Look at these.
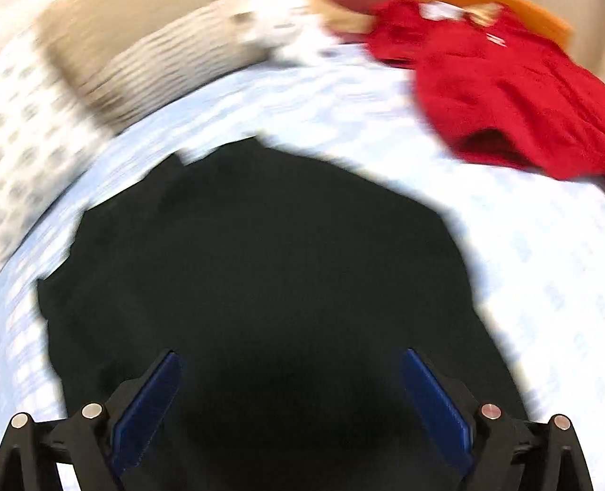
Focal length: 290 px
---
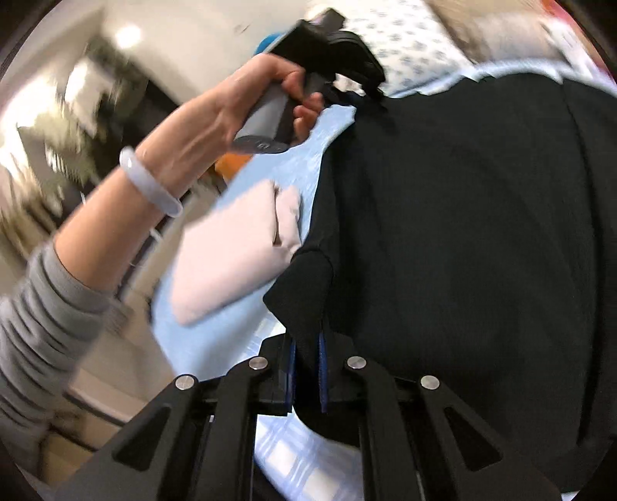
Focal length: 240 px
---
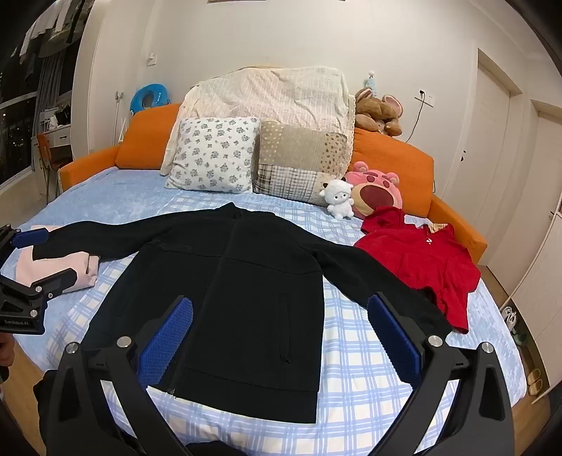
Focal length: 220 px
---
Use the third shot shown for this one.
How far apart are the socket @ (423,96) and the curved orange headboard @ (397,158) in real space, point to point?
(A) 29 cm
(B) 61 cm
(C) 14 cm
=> B
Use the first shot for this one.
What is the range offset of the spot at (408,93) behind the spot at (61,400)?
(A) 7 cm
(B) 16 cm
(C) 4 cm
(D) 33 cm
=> B
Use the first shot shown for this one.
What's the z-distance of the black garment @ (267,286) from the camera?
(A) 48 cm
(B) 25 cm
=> B
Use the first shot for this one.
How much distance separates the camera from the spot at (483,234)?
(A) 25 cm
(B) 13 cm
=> A
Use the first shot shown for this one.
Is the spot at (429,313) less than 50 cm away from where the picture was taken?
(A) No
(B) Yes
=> B
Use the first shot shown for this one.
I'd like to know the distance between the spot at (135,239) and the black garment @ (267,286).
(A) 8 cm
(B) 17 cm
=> B
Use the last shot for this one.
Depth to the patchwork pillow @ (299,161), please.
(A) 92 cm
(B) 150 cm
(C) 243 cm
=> A
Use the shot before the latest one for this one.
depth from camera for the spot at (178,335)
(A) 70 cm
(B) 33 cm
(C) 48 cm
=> C
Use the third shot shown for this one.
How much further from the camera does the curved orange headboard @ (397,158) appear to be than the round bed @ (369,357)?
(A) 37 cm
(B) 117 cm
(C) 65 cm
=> C
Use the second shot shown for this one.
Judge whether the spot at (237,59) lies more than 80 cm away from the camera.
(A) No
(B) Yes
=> B
